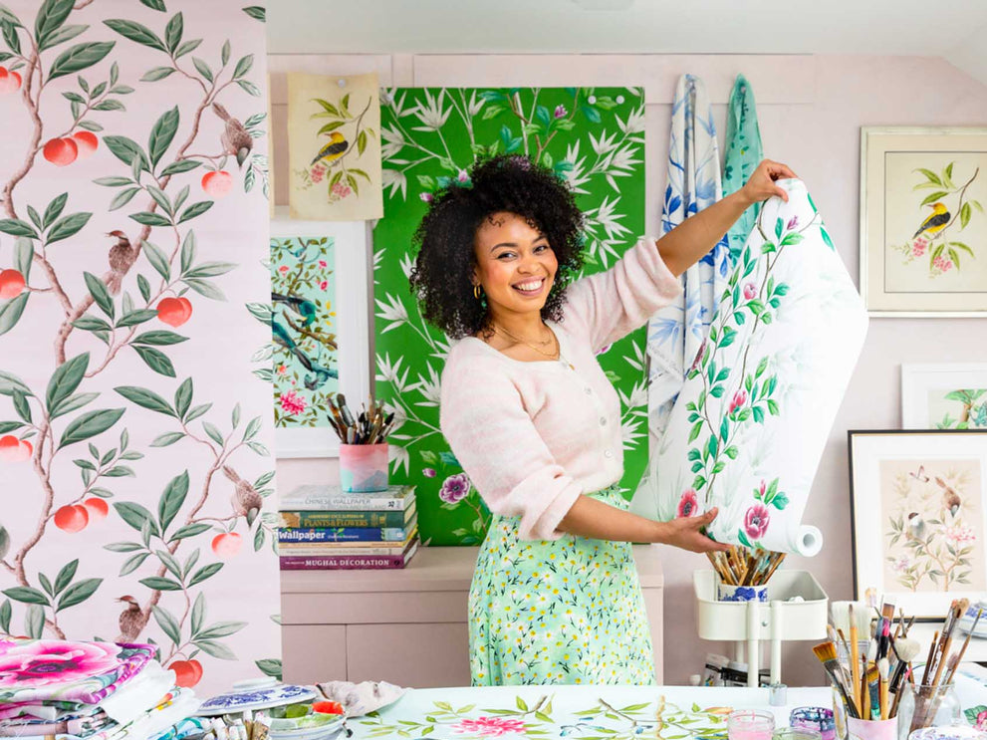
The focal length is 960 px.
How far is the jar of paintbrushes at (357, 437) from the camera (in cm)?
299.2
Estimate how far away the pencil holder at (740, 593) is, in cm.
274.4
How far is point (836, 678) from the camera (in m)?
1.384
